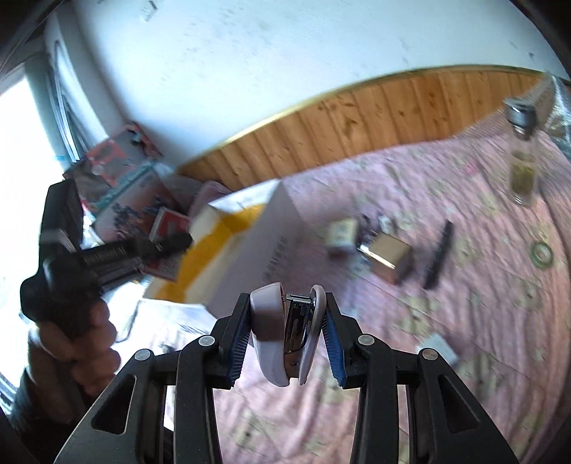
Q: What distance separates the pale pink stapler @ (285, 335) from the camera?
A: 0.106m.
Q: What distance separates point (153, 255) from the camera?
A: 0.172m.
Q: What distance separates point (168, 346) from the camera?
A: 0.384m.
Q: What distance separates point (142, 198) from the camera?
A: 0.833m.
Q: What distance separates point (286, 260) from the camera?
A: 0.417m.
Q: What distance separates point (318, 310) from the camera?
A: 0.103m.
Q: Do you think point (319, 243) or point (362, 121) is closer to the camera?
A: Point (319, 243).
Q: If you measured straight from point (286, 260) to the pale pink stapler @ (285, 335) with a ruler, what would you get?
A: 0.311m.
